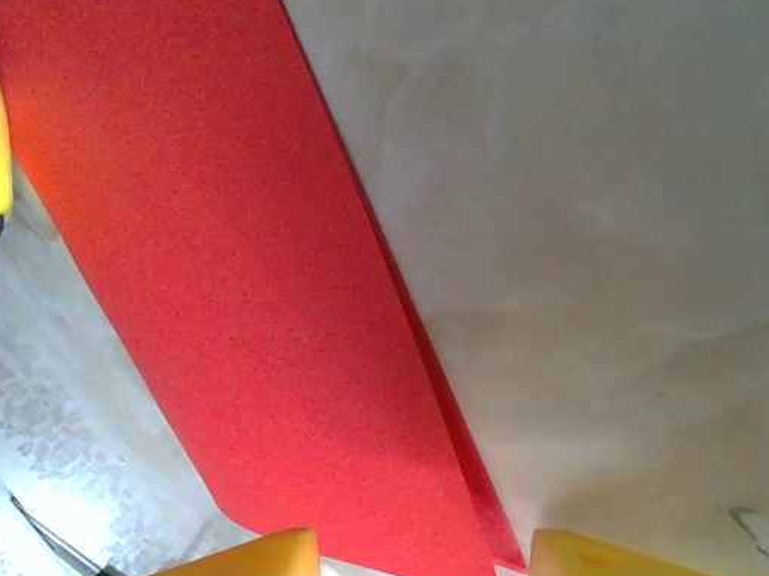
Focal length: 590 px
The forward offset of the red paper near (179, 149) from the gripper's fingertips along the gripper's axis is 3 cm.
The up/down offset of the red paper near (179, 149) from the tool axis, in the gripper's own frame, is 6 cm up.
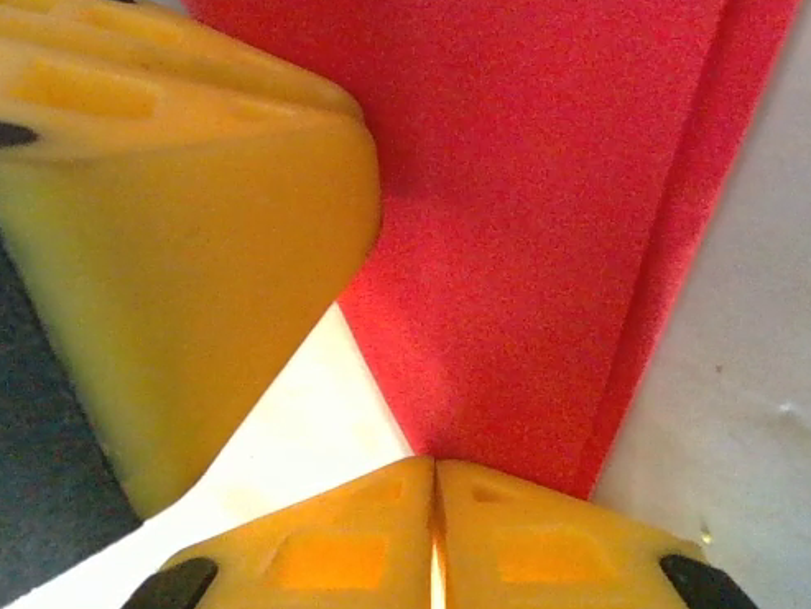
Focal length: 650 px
The up/down offset of the red paper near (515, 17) from the tool axis, in the gripper's own frame, is 6 cm up.
